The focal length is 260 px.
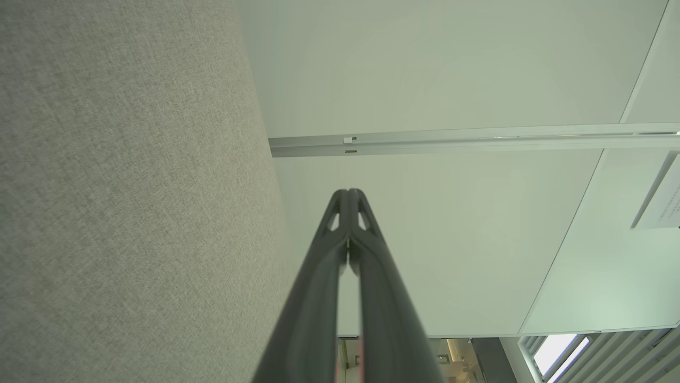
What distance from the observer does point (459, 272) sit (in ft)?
2.661

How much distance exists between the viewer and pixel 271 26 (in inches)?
20.37

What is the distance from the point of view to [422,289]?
0.862m

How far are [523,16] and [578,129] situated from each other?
28.6cm

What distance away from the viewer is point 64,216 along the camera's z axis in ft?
0.379

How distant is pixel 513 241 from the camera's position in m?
0.733

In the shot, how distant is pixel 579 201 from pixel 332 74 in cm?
70.5

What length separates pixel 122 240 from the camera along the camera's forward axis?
5.72 inches

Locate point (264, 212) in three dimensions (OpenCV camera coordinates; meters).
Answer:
(-0.102, 0.039, 0.355)

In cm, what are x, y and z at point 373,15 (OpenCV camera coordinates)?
(6.5, -32.2, 48.8)

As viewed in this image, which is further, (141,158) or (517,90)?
(517,90)

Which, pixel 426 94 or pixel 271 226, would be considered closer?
pixel 271 226

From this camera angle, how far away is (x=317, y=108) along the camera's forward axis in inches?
23.63

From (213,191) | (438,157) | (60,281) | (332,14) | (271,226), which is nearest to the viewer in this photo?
(60,281)

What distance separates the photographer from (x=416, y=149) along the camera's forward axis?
62.5cm

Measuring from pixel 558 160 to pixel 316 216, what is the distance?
0.632 metres

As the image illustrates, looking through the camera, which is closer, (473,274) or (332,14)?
(332,14)

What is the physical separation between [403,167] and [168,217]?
567mm

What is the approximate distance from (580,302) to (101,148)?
1.234 m

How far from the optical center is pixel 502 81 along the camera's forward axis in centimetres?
52.2

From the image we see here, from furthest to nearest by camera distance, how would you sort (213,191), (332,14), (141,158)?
1. (332,14)
2. (213,191)
3. (141,158)

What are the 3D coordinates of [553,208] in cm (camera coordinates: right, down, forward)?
(56.7, 6.3, 66.7)

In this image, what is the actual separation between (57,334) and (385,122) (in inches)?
23.19
